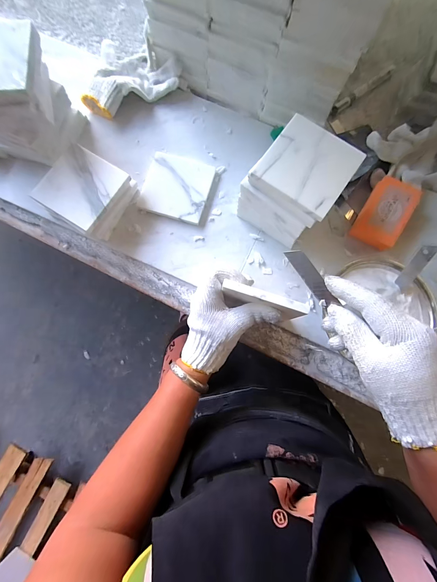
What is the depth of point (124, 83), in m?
0.42
